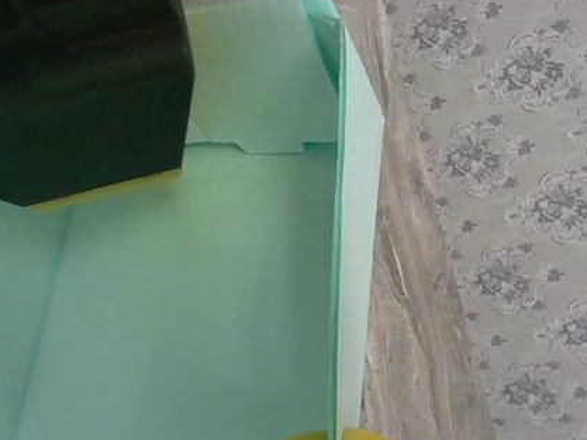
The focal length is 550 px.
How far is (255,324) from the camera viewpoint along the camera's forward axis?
0.441ft

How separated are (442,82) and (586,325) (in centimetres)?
25.1

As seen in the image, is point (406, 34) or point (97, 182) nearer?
point (97, 182)

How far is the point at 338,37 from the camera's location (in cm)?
10.7

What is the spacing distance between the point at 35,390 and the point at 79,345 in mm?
17

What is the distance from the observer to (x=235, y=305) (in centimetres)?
13.8

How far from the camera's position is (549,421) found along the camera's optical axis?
1.657 ft

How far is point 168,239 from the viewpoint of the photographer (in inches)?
5.84

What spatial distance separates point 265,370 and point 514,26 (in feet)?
1.357

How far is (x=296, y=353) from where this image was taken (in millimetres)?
128

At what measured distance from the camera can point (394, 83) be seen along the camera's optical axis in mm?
457

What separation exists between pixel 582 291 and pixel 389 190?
207 mm

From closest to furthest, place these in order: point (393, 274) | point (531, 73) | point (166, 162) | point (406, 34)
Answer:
point (166, 162), point (393, 274), point (531, 73), point (406, 34)

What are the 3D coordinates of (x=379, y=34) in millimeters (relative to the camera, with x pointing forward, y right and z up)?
(448, 70, 149)

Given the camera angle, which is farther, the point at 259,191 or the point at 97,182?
the point at 259,191

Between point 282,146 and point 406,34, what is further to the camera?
point 406,34

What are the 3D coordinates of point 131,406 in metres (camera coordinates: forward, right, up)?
(0.139, -0.041, -0.048)

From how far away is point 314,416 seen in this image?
0.122 meters

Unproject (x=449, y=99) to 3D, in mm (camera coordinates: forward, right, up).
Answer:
(484, 138, 106)

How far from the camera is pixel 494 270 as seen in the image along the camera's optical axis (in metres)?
0.499

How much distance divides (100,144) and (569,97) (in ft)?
1.397

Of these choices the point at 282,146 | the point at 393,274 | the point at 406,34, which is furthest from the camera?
the point at 406,34

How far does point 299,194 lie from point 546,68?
38.0 centimetres
